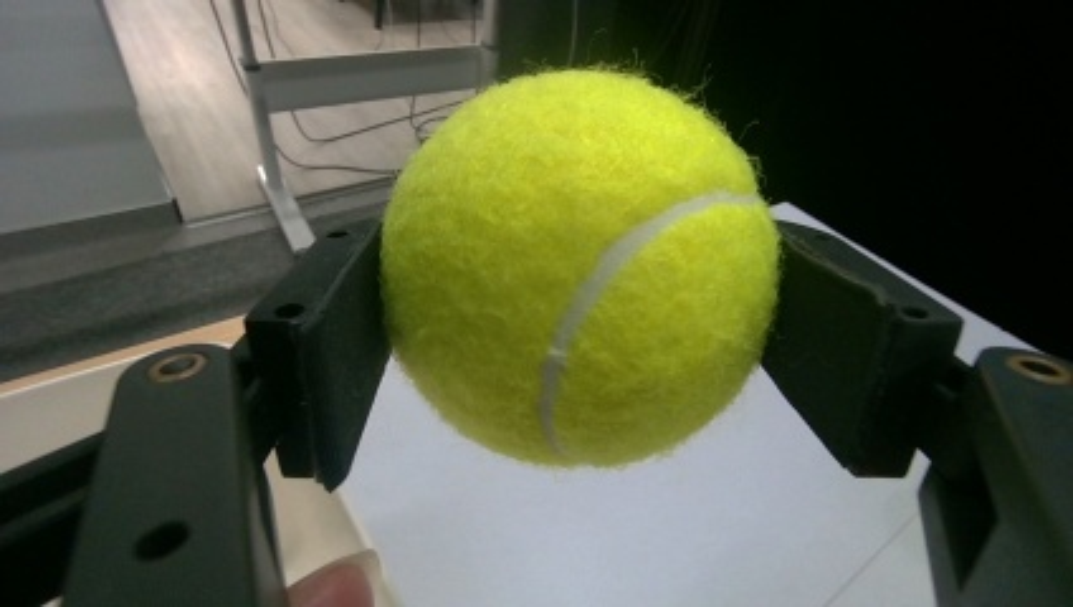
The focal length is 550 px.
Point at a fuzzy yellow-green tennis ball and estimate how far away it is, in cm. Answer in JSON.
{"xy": [578, 251], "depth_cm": 7.8}
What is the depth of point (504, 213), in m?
0.080
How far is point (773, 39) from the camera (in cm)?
129.5
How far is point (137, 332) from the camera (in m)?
1.242
